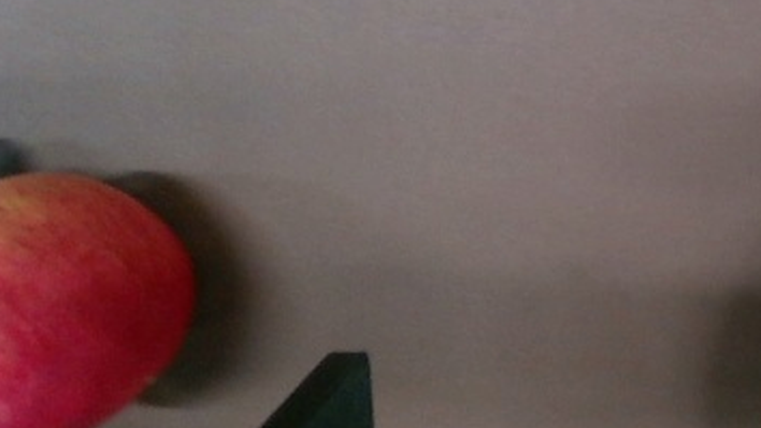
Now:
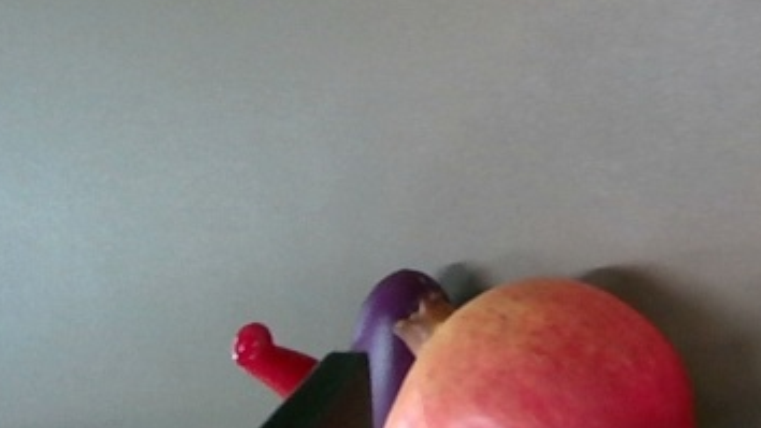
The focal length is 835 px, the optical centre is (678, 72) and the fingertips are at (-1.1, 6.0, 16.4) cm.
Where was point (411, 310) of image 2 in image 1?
out of view
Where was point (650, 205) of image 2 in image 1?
[202, 127]
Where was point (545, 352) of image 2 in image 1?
[31, 246]
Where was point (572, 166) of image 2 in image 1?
[136, 77]
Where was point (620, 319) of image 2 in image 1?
[129, 225]
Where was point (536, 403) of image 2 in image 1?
[6, 289]
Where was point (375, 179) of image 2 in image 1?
out of view
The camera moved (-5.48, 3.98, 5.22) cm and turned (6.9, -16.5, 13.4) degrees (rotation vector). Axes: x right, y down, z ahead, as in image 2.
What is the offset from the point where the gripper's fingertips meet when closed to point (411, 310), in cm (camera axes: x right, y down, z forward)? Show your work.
Same point in image 1: out of view, so can't triangulate
Depth by eye ≈ 23.7 cm
Right of the camera = (x − centre x) × depth / focal length = (411 − 678) × 23.7 / 835 = -7.6 cm
Down from the camera = (y − centre y) × depth / focal length = (310 − 72) × 23.7 / 835 = 6.8 cm
From the fingertips = (right, down, depth) − fingertips = (-7.6, 6.8, 23.7) − (-1.1, 6.0, 16.4) = (-6.5, 0.8, 7.3) cm
Would closing now pinch that exact spot? no
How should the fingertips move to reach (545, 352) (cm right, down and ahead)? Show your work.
Same point in image 1: (31, 246)
Lens distortion: small
Without the rotation = (31, 246) rotated by (-6.9, 16.5, -13.4) degrees = (394, 424)
Disparity in x = 394 − 545 = -151 px
Pixels from centre = 394 − 678 = -284 px
Depth = (focal length × move right − pixels from centre × move ahead) / disparity = (835 × (-5.48) − (-284) × 5.22) / (-151) = (-4575.8 − (-1482.48)) / (-151) = -3093.32 / (-151) = 20.5 cm
Right of the camera = (x − centre x) × depth / focal length = (545 − 678) × 20.5 / 835 = -3.3 cm
Down from the camera = (y − centre y) × depth / focal length = (352 − 72) × 20.5 / 835 = 6.9 cm
From the fingertips = (right, down, depth) − fingertips = (-3.3, 6.9, 20.5) − (-1.1, 6.0, 16.4) = (-2.2, 0.9, 4.1) cm
Would closing now pinch that exact spot? no
